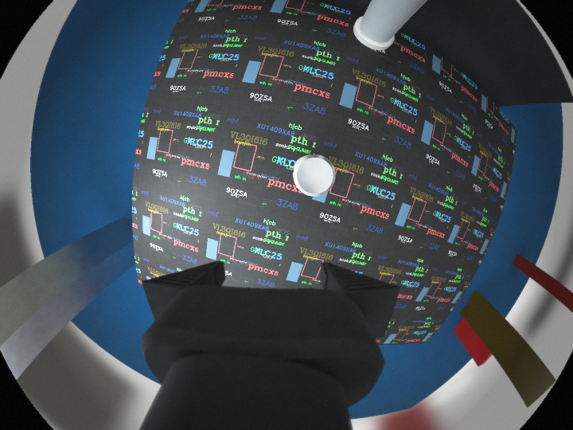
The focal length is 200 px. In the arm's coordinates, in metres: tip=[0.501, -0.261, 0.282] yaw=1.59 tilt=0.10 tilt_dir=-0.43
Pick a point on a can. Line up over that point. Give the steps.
Can: at (313, 174)
Spot straight below the gripper: (286, 198)
Gap right in the image ≈ 0.040 m
Gap up in the image ≈ 0.058 m
Image right, in the arm's axes = (cos(yaw), sin(yaw)) = (cos(1.59), sin(1.59)) = (-0.019, 1.000)
Image up, in the arm's axes = (-sin(yaw), cos(yaw)) = (-1.000, -0.019)
Move = gap right * image right + gap up * image up = 0.040 * (-0.019, 1.000) + 0.058 * (-1.000, -0.019) = (-0.059, 0.039) m
Target = tip + move = (0.501, -0.261) + (-0.059, 0.039) = (0.442, -0.222) m
Distance to move = sqrt((-0.059)^2 + 0.039^2) = 0.071 m
Lined up before the move (within 0.02 m)? 0.071 >= 0.02, so no
